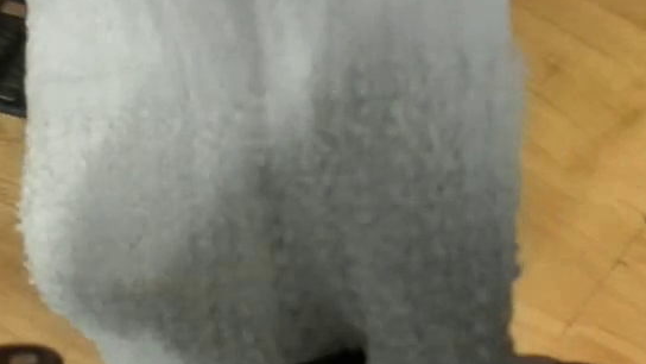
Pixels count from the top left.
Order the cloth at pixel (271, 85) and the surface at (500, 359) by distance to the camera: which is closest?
the surface at (500, 359)
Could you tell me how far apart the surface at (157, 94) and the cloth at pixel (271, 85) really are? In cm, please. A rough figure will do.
approx. 2 cm
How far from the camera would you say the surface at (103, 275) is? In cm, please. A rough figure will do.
approx. 16 cm
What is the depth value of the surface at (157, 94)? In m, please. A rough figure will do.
approx. 0.16 m
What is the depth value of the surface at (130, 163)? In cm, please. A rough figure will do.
approx. 16 cm
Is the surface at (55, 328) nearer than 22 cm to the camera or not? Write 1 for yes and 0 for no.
0
